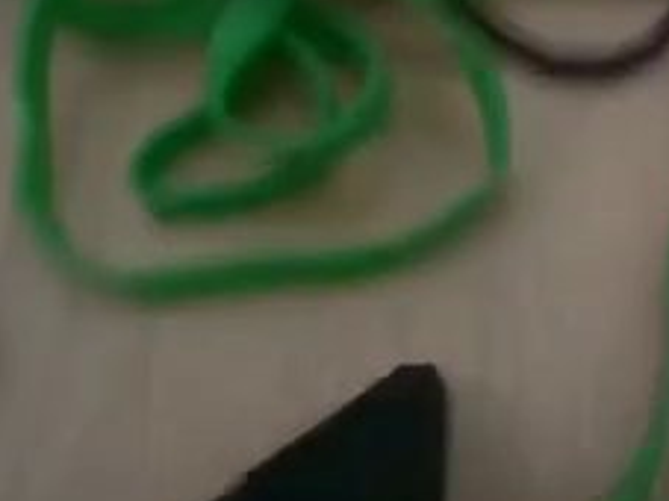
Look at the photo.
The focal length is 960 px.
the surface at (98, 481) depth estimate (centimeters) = 9.9
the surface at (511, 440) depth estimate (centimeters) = 9.1
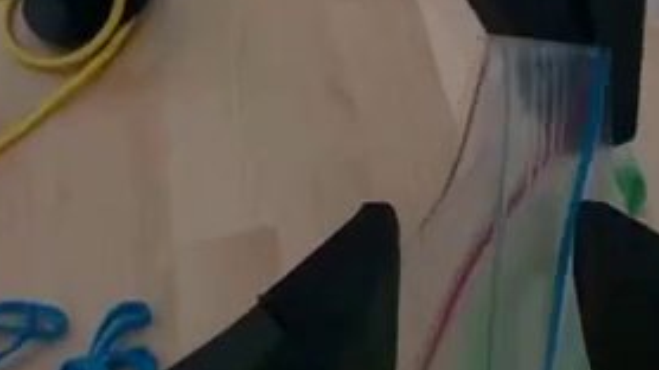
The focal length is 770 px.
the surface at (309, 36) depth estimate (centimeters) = 38.1
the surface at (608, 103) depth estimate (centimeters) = 11.2
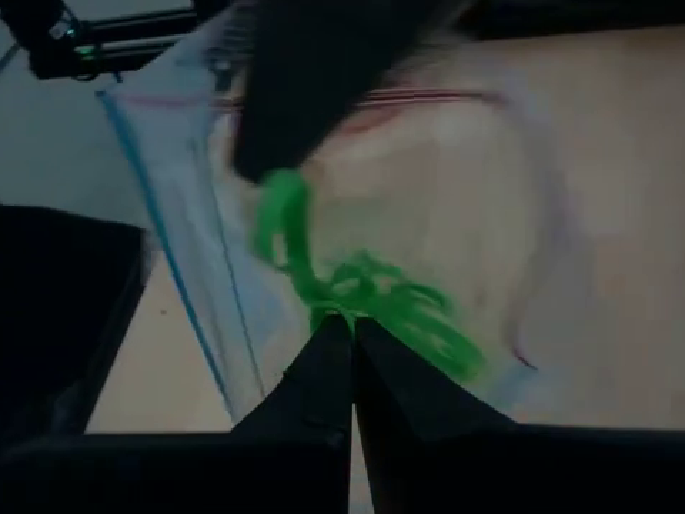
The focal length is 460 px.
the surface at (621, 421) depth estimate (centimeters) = 24.0
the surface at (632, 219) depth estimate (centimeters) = 29.3
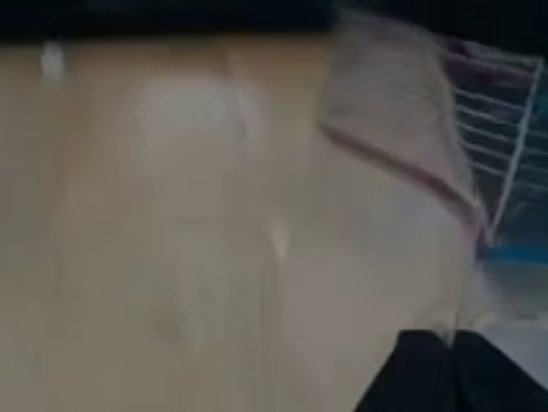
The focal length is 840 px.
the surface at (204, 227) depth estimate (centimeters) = 37.3
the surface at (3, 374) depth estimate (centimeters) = 30.8
